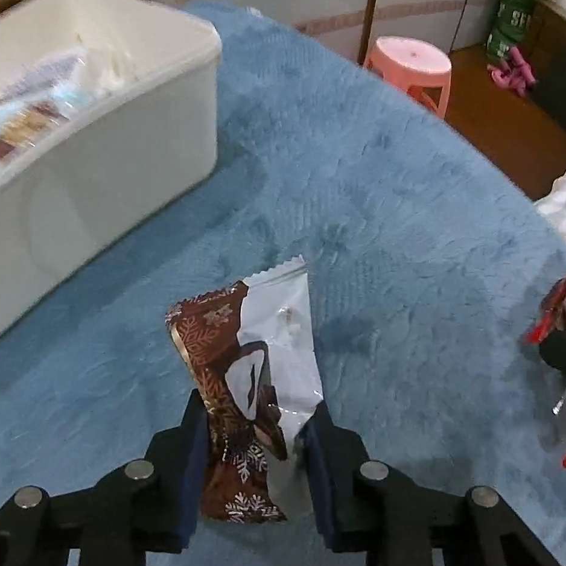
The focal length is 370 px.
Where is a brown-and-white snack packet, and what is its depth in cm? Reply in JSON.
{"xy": [244, 337], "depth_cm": 9.6}
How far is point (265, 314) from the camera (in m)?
0.098
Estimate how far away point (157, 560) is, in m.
0.121
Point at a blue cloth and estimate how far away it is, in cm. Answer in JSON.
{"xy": [431, 259], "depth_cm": 16.7}
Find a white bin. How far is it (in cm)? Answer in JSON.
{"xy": [66, 196], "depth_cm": 13.9}
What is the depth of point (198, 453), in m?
0.084
